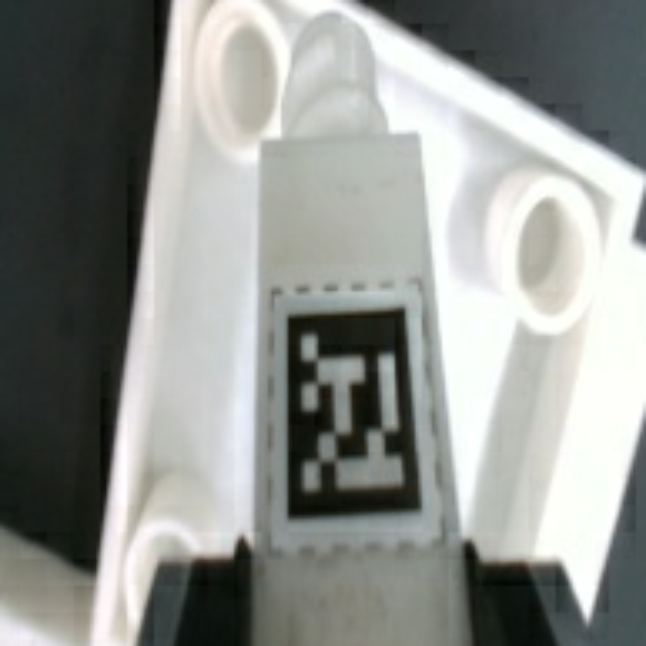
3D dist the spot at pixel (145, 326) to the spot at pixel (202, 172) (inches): 1.6
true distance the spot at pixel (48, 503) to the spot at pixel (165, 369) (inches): 2.4
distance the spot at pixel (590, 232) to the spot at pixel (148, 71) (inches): 6.7
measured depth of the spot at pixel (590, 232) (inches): 7.6
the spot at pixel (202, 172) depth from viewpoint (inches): 8.3
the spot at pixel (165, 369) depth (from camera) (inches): 8.7
